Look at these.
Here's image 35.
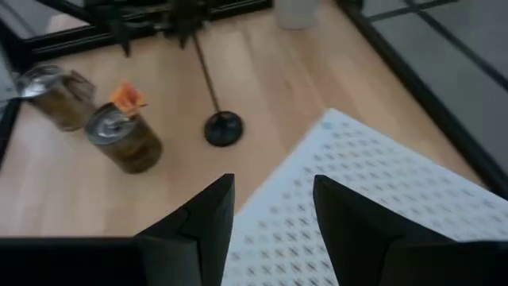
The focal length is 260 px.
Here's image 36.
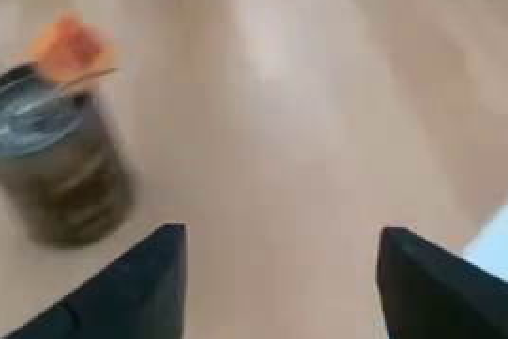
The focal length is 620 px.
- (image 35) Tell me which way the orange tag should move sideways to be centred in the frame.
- Right
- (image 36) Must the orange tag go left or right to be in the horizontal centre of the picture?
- Right
